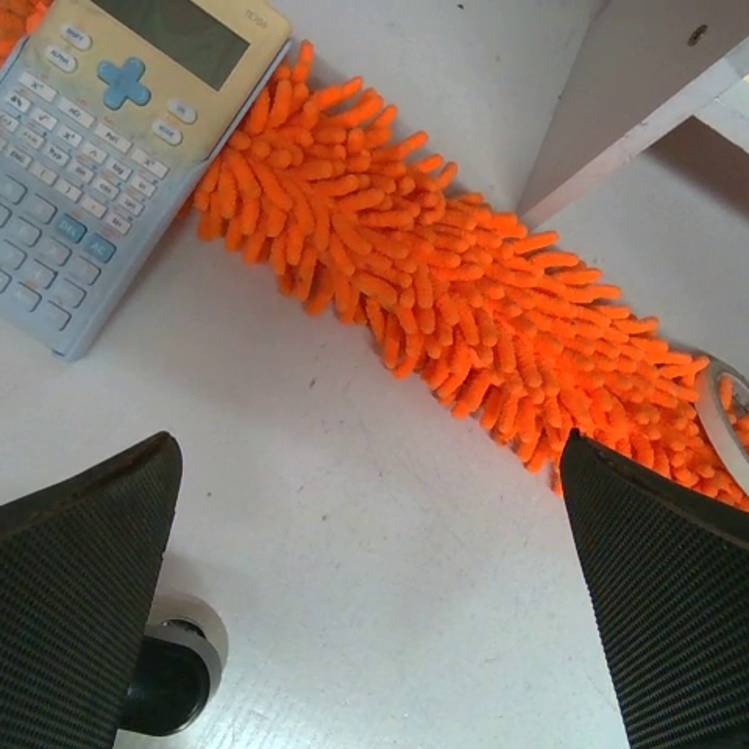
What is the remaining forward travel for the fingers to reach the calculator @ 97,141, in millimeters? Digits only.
135
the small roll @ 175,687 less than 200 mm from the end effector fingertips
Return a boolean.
True
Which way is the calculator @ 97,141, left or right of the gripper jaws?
left
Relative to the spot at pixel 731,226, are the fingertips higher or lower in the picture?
Lower
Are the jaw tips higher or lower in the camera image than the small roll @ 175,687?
Higher
